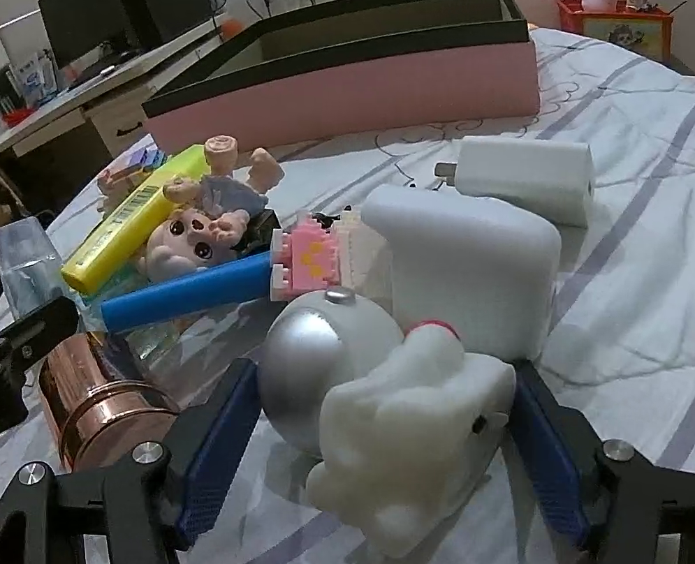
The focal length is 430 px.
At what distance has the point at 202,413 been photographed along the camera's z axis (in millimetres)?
88

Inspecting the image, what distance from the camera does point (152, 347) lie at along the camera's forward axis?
16.4 centimetres

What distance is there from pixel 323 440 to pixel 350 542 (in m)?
0.04

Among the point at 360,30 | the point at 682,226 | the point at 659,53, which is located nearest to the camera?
the point at 682,226

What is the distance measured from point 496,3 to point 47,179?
7.115ft

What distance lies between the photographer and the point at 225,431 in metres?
0.09

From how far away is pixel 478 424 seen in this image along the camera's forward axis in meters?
0.08

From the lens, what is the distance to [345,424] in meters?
0.08

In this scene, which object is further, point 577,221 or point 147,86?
point 147,86

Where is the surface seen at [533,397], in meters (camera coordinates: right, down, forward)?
(0.042, 0.027, 0.089)

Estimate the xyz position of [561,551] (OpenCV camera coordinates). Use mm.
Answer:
(48, 64, 76)

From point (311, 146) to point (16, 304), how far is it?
193 millimetres

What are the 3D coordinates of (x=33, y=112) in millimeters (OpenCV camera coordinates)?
(-1523, -771, 1536)

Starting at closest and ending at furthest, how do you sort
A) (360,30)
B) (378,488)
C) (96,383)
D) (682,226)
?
(378,488), (96,383), (682,226), (360,30)

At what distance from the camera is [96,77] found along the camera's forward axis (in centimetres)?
124.1

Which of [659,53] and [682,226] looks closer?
[682,226]

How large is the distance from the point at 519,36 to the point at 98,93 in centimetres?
123.0

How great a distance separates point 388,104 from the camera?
9.46 inches

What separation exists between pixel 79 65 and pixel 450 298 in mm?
2092

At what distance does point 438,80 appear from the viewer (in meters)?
0.22

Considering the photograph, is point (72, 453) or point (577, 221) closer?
point (72, 453)

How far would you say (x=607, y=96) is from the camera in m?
0.21

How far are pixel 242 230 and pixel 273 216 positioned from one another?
0.02 metres
